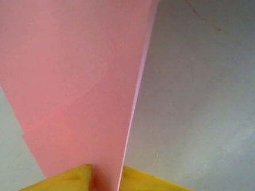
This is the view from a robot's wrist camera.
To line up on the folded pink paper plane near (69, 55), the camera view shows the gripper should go up.
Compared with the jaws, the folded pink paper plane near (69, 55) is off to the left.
